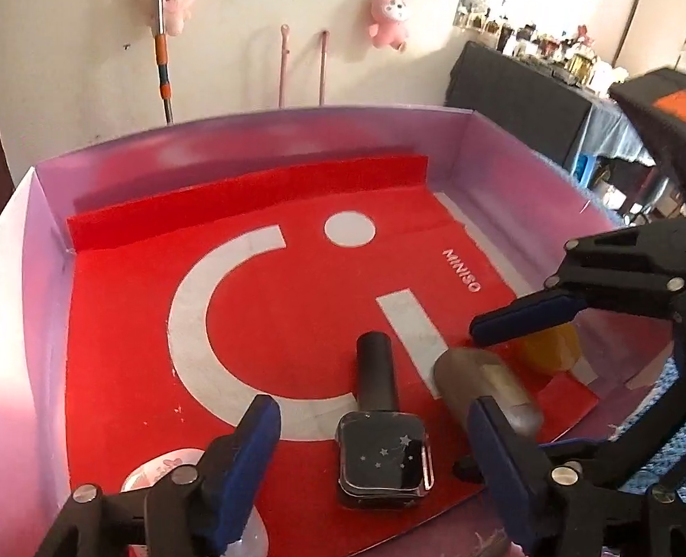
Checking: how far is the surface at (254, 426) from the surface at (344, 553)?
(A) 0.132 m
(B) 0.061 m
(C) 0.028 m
(B) 0.061 m
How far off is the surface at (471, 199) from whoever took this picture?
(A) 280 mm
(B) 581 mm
(A) 280 mm
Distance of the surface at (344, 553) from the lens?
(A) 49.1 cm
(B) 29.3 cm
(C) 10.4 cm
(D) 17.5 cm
(C) 10.4 cm
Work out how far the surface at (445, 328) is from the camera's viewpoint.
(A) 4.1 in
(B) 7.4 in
(B) 7.4 in
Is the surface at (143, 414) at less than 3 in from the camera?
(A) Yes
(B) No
(B) No
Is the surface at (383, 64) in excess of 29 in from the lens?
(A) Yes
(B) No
(A) Yes
